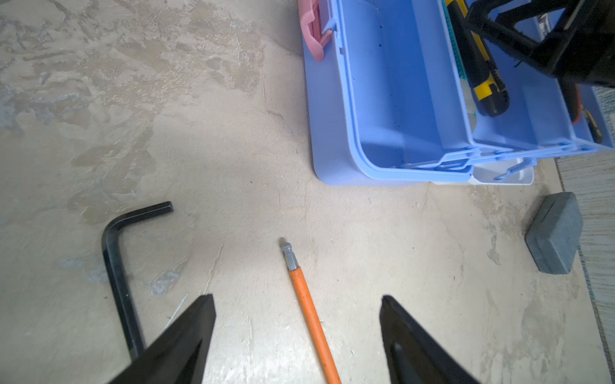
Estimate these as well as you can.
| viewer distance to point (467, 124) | 173 mm |
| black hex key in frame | yep |
